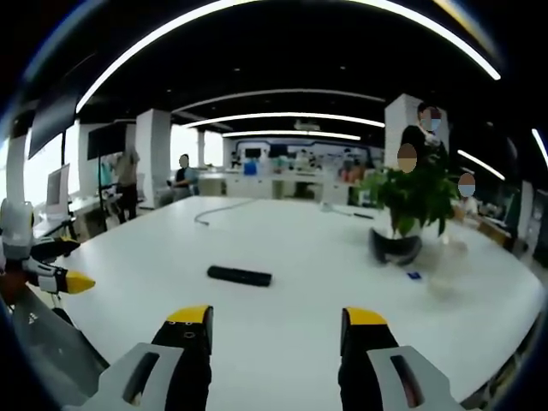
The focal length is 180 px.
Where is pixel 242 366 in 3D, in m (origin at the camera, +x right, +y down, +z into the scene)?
(-0.045, 0.200, 0.188)

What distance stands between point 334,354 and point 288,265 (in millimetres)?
263

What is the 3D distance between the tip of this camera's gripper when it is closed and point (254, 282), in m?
0.26

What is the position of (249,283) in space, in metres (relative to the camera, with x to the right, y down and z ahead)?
(-0.055, 0.135, 0.372)

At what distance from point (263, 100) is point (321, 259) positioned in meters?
4.13

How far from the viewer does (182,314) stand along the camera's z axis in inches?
3.57

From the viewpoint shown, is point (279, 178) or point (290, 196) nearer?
point (279, 178)

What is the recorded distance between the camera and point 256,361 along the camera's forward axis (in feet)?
0.65

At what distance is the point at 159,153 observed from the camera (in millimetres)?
3145

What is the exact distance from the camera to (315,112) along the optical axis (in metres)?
3.73

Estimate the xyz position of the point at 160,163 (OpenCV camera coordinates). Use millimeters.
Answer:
(-2485, -1242, 3218)

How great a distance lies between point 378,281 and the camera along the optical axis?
0.37m

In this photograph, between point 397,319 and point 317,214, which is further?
point 317,214

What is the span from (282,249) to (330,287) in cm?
20.3

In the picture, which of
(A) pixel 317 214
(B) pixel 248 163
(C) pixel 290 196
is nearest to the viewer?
(A) pixel 317 214

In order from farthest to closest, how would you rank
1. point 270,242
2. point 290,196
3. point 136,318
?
point 290,196, point 270,242, point 136,318

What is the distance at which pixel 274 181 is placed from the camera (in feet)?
9.34

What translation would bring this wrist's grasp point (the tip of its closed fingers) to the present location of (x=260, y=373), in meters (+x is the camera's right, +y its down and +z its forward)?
(-0.031, 0.149, 0.051)

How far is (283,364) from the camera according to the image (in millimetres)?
195

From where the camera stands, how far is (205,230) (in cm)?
65.1

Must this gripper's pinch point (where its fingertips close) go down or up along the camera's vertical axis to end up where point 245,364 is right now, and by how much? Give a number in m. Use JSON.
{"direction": "down", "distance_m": 0.144}

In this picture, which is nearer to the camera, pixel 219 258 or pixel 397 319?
pixel 397 319

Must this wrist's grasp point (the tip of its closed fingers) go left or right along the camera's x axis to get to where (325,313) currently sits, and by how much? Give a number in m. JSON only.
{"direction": "right", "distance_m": 0.081}

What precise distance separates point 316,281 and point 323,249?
16.3cm

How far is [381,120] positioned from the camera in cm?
333.3

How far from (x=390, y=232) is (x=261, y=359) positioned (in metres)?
0.53

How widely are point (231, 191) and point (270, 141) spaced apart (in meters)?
2.67
